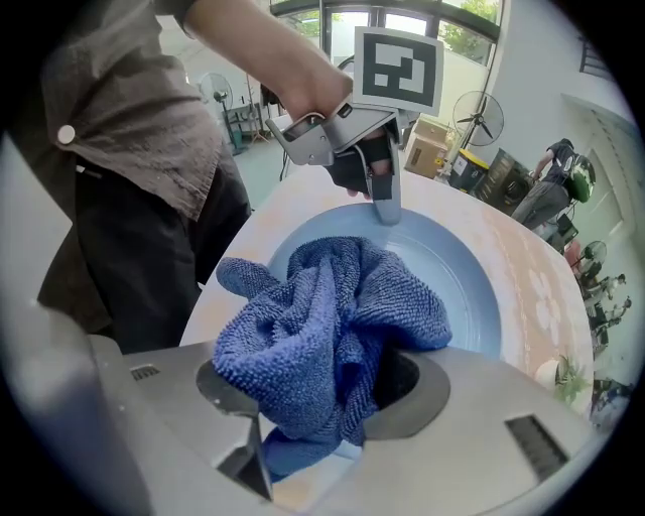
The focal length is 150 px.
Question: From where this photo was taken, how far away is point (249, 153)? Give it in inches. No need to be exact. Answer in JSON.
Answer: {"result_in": 92}

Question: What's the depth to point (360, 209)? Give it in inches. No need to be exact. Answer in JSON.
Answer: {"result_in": 7}

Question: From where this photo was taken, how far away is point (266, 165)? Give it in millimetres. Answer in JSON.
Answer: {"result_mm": 2013}

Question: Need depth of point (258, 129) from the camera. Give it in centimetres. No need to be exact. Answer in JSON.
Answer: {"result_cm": 242}

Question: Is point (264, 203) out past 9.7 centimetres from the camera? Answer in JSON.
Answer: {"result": true}

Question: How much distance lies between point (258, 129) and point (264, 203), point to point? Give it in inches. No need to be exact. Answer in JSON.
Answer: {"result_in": 137}

